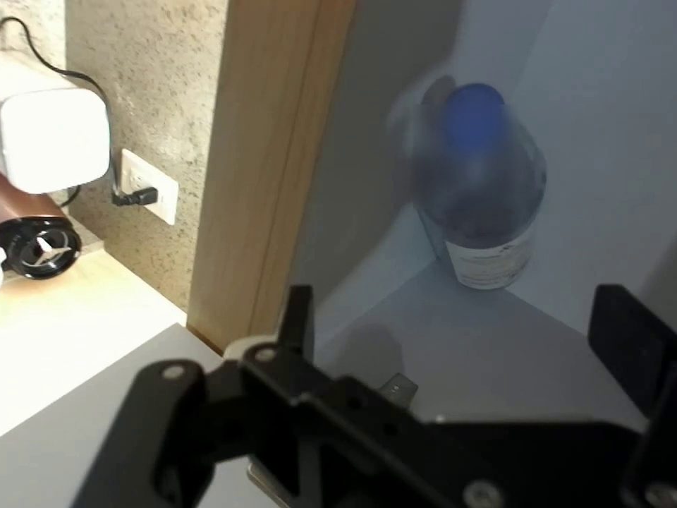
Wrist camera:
### Checking: how far is the surface at (560, 136) from my camera right now? Round it.
0.43 meters

### Distance from camera: which is greater, the surface at (596, 346) or the surface at (160, 165)?
The surface at (160, 165)

### Find the depth of the surface at (606, 266). Round it.
0.44 meters

### Estimate how far from the lens the surface at (175, 209) is. Round it.
0.77 meters

